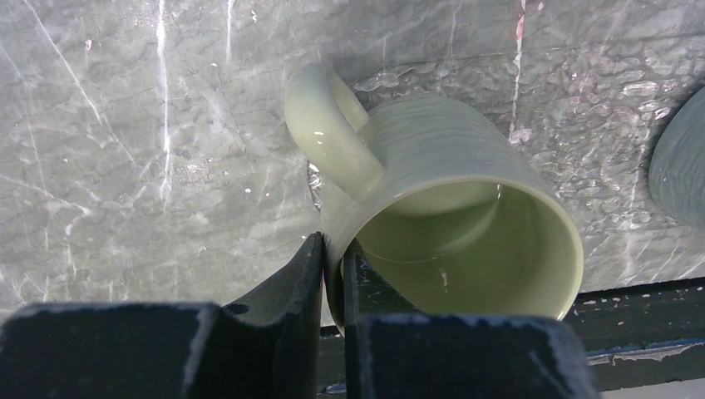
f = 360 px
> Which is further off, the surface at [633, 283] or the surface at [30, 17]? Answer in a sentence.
In terms of distance to the camera, between the surface at [633, 283] and the surface at [30, 17] the larger belongs to the surface at [633, 283].
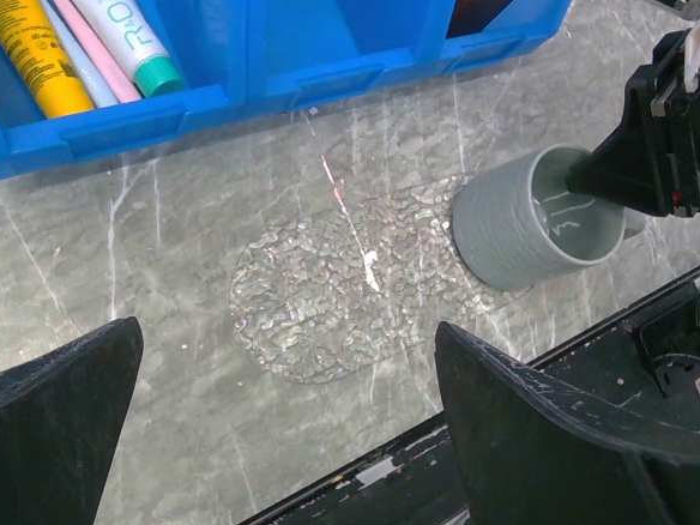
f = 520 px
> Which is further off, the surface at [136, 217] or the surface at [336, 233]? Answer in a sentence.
In terms of distance to the camera, between the surface at [136, 217] and the surface at [336, 233] the larger belongs to the surface at [336, 233].
